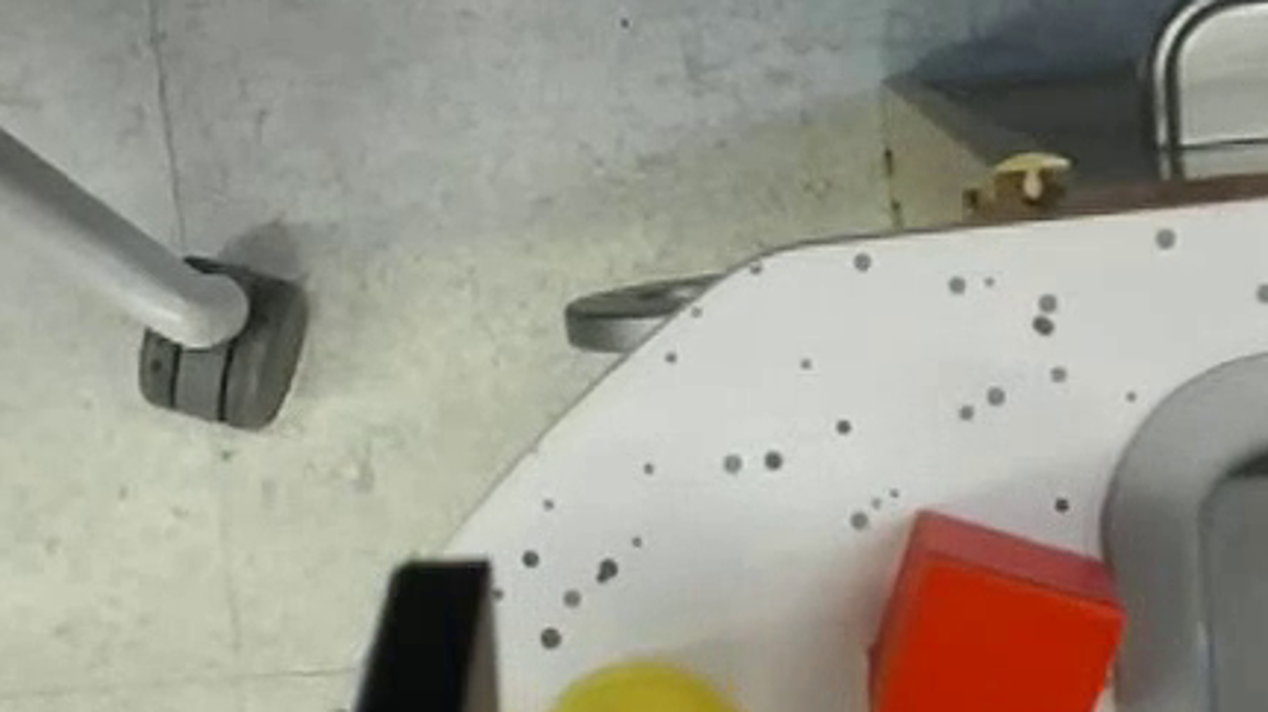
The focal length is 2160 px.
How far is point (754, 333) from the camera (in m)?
0.345
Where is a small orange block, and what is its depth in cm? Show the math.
Pixel: (995, 645)
Opposite edges: (884, 619), (1104, 683)
Size in pixels = √((1104 - 884)² + (683 - 619)²) = 229 px
Real size ≈ 3.2 cm
Depth = focal length · real size / size in pixels = 2160 · 3.2 / 229 = 30.2 cm
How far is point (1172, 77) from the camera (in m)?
0.457
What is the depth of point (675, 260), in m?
0.910
